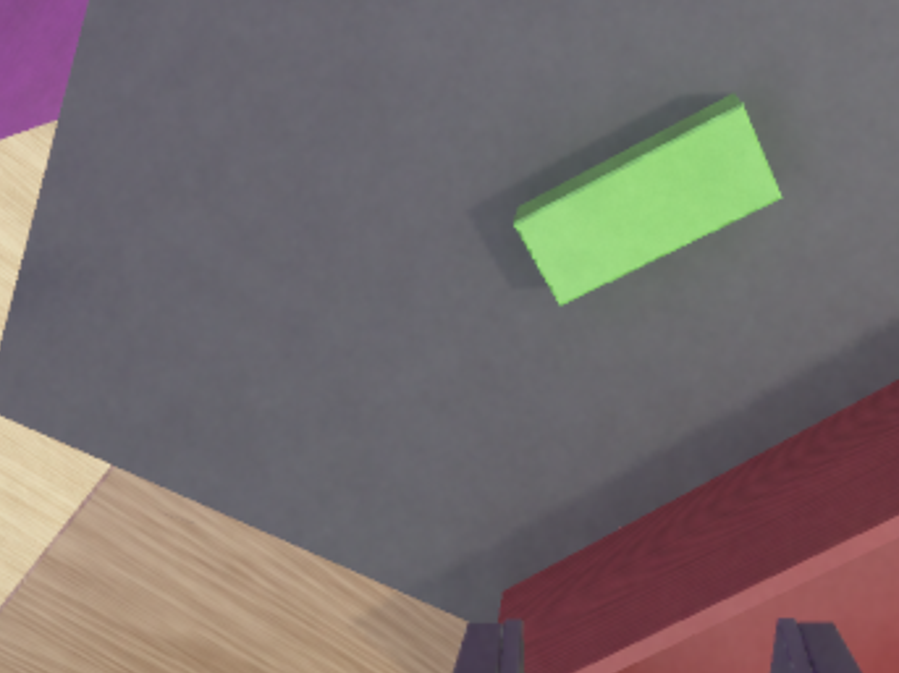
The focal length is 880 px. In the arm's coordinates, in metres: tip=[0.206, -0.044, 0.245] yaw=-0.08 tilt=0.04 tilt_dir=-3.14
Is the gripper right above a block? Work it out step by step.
Block: pixel (648, 200)
Going straight down, the gripper lands at: (623, 240)
Offset right in the picture ~ 0.007 m
Offset up in the picture ~ 0.013 m
Picture right, in the arm's axes = (cos(yaw), sin(yaw)) = (cos(-0.08), sin(-0.08)) = (0.997, -0.080)
Picture up, in the arm's axes = (-sin(yaw), cos(yaw)) = (0.080, 0.997)
Move = offset right * picture right + offset up * picture up = 0.007 * (0.997, -0.080) + 0.013 * (0.080, 0.997) = (0.008, 0.012) m
New position = tip + move = (0.206, -0.044) + (0.008, 0.012) = (0.214, -0.032) m
Distance to move = sqrt(0.008**2 + 0.012**2) = 0.014 m
Lined up (within 0.02 m)? 0.014 < 0.02, so yes
